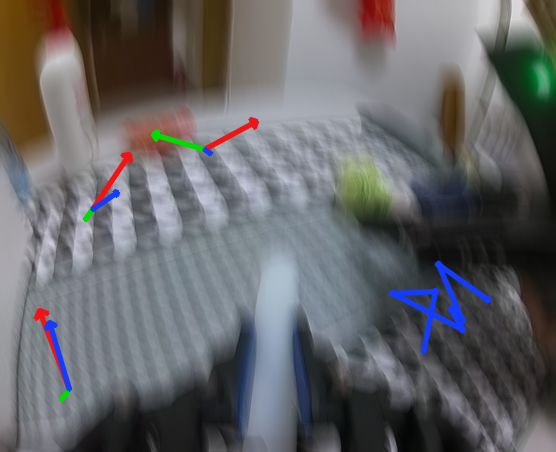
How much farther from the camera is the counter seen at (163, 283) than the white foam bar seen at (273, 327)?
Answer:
3.4 cm
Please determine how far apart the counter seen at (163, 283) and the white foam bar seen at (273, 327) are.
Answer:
7.6 cm
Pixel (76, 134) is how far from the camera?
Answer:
19.0 cm
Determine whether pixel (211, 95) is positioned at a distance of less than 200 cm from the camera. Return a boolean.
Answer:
false
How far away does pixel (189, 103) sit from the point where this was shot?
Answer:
267.2 cm
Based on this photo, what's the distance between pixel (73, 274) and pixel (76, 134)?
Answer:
13.4 cm
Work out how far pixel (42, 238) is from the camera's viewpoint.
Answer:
16.6 cm
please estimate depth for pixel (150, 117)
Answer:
35.1 cm
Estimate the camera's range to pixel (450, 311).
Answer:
15.3 cm
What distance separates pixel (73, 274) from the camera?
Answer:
14.6 cm
